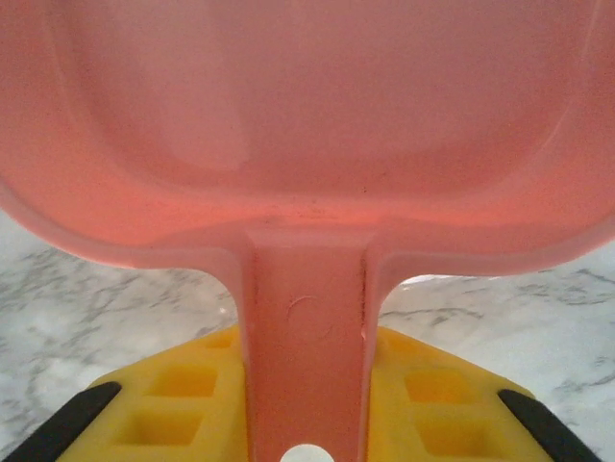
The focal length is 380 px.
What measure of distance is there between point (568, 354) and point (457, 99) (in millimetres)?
85

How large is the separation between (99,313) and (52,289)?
0.049ft

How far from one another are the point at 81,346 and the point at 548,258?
0.126 metres

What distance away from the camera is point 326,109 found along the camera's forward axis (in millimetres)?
90

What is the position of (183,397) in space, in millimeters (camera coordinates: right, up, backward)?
(-20, -27, -61)

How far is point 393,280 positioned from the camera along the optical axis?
0.063 m

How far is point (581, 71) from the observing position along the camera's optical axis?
83 millimetres

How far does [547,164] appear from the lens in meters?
0.085

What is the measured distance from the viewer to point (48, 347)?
0.115 m

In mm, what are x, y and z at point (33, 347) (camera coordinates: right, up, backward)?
(-85, -37, -115)

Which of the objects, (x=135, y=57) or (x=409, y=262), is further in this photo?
(x=135, y=57)

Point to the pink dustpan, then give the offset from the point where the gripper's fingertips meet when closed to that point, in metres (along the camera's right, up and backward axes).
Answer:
[307, 144], offset (-0.001, 0.050, 0.003)

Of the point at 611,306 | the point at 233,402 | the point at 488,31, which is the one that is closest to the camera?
the point at 233,402

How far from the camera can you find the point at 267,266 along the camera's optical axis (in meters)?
0.068

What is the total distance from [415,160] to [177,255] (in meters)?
0.060

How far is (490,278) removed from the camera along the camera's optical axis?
10.7 cm

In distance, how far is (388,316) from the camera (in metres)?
0.110
